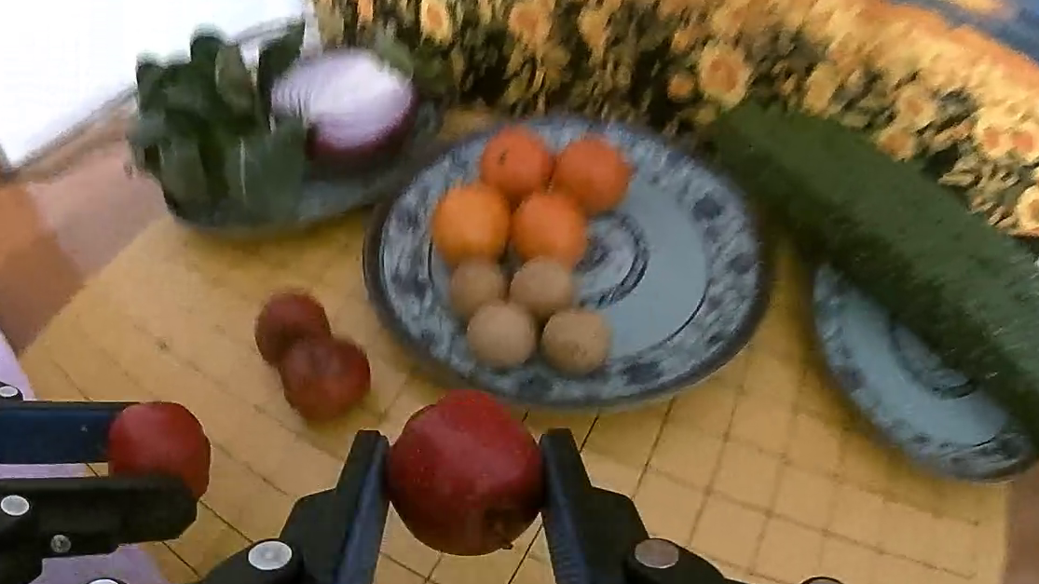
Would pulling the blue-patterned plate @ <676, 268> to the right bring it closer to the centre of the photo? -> no
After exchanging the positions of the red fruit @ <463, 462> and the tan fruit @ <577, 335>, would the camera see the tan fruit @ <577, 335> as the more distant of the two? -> no
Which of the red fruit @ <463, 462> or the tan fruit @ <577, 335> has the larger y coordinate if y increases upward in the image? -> the tan fruit
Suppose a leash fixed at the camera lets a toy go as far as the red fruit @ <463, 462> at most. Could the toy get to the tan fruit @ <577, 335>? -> no
